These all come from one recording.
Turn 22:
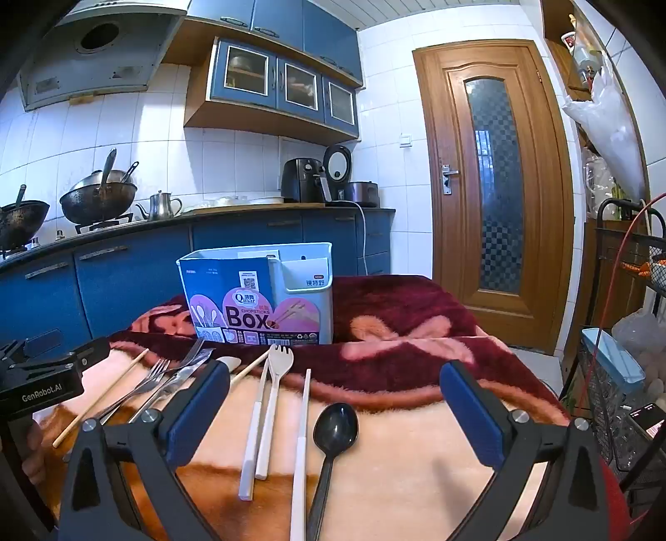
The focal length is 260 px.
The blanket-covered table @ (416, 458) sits 124 millimetres from the camera.
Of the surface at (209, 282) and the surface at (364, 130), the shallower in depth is the surface at (209, 282).
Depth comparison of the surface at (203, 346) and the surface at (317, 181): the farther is the surface at (317, 181).
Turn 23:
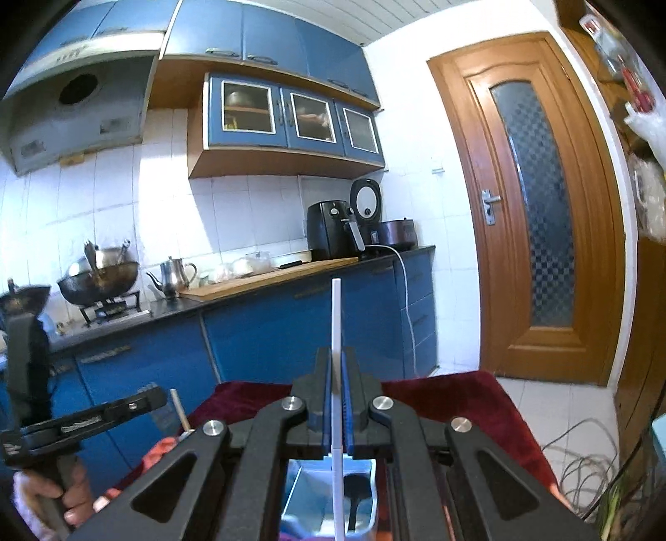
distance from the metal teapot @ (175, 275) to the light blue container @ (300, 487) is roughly 955 millimetres
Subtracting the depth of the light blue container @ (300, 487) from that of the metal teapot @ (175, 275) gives 706 millimetres.
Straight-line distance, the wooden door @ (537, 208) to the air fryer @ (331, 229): 1028 millimetres.
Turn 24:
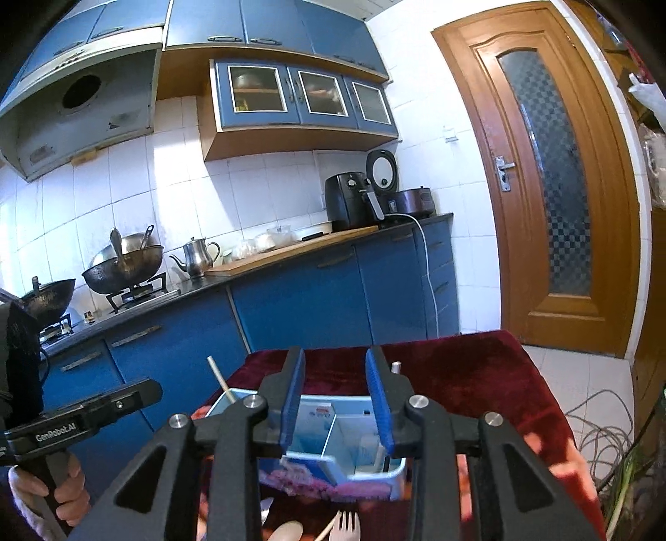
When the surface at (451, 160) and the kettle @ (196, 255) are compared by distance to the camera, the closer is the kettle @ (196, 255).
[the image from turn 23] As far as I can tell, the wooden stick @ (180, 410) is 205 millimetres from the camera.
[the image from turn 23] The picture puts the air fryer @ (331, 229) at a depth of 1149 millimetres.
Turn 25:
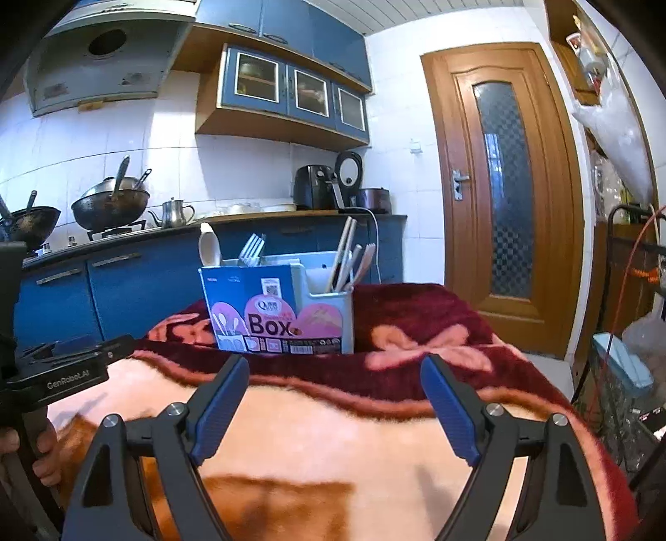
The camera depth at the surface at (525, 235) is 1084 millimetres.
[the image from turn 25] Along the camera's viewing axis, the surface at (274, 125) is 1108 millimetres out.
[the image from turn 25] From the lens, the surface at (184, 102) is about 889 millimetres away.
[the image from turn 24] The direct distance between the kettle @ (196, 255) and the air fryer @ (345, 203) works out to 695 millimetres.
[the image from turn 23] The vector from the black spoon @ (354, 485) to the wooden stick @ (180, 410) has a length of 182 millimetres.
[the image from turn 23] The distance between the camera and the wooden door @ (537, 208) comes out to 889 millimetres.
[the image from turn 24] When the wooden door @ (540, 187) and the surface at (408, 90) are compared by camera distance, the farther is the surface at (408, 90).
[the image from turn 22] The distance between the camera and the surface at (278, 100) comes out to 1007 millimetres.
